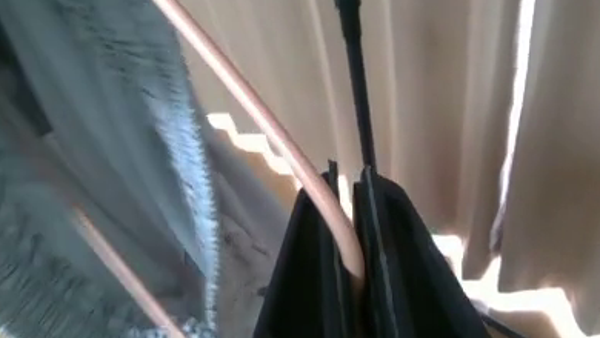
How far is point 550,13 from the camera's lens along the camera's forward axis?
2.206 ft

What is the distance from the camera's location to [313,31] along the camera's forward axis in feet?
3.252

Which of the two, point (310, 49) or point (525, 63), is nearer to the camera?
point (525, 63)

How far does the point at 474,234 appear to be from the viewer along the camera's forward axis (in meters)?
1.159

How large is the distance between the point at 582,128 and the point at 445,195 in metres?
0.384

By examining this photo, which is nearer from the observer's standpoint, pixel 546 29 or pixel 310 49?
pixel 546 29

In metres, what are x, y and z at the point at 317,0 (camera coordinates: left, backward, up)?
(-0.032, -0.913, 0.297)

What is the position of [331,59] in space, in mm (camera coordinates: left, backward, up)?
(-64, -1023, 219)

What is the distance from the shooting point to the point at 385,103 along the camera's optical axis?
1.029 meters

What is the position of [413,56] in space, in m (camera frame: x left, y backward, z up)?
(-0.198, -0.887, 0.196)

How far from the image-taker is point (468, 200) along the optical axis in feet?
3.528

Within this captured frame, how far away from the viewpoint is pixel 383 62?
949 millimetres

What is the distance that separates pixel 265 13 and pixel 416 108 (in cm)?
35.0

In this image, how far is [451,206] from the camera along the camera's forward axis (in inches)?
44.33

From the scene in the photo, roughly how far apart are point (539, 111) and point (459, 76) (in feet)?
0.457

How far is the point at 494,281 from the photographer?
1214 millimetres

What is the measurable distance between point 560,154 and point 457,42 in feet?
0.856

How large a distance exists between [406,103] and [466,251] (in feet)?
1.470

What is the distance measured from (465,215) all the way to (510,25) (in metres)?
0.514

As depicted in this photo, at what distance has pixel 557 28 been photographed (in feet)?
2.240
